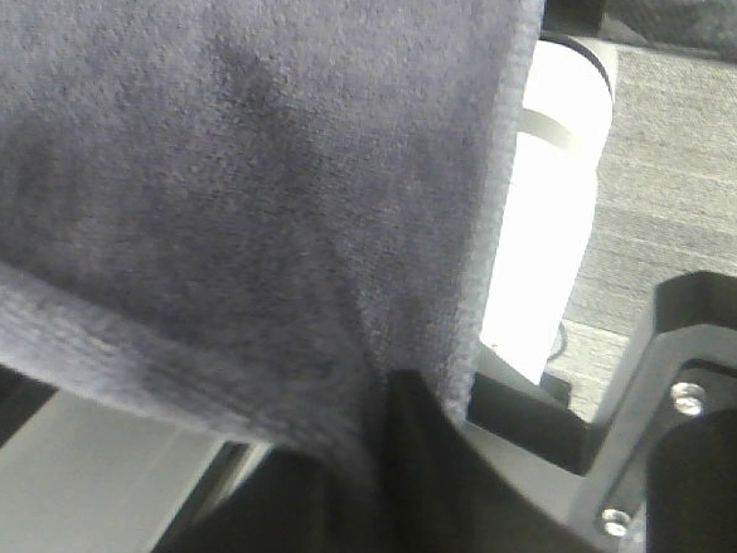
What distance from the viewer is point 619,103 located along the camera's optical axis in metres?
0.865

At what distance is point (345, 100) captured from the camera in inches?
5.90

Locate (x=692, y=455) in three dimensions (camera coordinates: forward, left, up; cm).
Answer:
(18.3, -9.2, -5.1)

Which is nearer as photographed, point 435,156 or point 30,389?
point 435,156

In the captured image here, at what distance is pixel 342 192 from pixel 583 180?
0.323 m

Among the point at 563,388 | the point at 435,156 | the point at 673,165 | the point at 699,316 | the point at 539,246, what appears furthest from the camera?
the point at 563,388

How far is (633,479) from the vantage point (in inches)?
8.32

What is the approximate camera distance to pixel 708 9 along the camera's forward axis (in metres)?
0.167

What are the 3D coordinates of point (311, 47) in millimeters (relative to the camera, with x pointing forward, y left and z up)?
(153, 14, 56)

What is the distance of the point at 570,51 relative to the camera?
1.749 ft

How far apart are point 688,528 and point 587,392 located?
105.4 cm

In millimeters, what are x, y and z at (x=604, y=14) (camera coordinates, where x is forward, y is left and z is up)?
(177, -66, 74)

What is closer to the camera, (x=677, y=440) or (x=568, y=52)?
(x=677, y=440)

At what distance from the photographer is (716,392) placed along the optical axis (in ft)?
0.603

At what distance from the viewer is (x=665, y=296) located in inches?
7.75

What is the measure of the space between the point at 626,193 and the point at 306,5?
2.860ft

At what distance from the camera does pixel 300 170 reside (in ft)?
0.469

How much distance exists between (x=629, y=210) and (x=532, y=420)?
0.790 metres

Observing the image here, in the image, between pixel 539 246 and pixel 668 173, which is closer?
pixel 539 246

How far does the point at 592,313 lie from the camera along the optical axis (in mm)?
1069

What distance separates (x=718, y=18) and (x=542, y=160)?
9.53 inches

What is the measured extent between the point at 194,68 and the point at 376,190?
55mm

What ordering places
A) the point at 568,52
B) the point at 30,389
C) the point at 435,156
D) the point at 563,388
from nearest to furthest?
the point at 435,156
the point at 30,389
the point at 568,52
the point at 563,388
